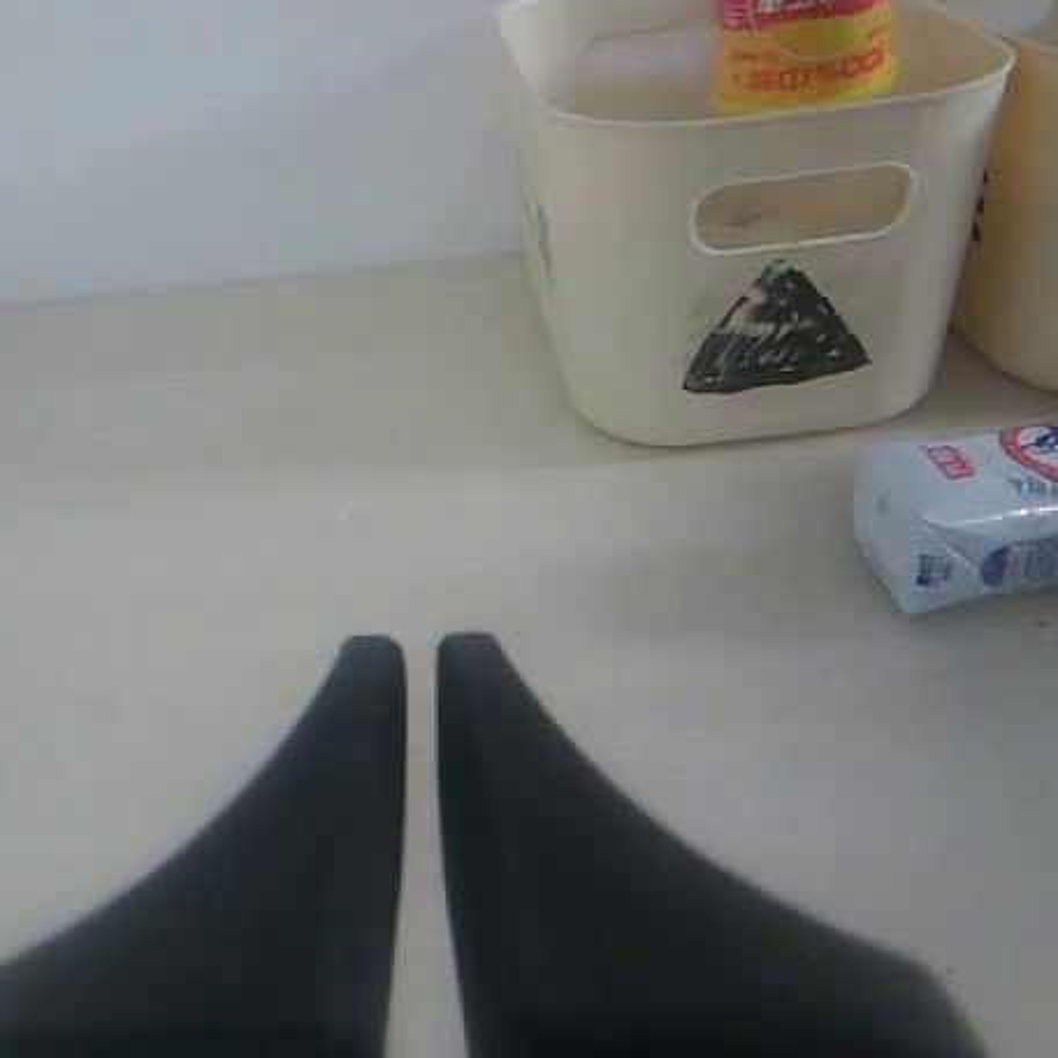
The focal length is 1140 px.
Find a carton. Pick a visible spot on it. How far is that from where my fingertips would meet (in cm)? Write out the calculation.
Where the fingertips would meet: pixel (438, 753), depth ~ 12.0 cm
Carton: pixel (1017, 502), depth ~ 35.2 cm
Ahead = object depth - fingertip depth = 35.2 - 12.0 = 23.2 cm
Right of the fingertips ~ 18.0 cm
Down from the fingertips ~ -1.6 cm
Straight-line distance = sqrt(ahead**2 + right**2 + down**2) = sqrt(23.2**2 + 18.0**2 + (-1.6)**2) = 29.4 cm
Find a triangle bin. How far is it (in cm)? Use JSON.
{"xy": [776, 249], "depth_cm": 42.1}
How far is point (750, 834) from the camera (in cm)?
32.1
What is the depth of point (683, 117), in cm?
64.0
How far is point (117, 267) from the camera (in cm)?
69.8
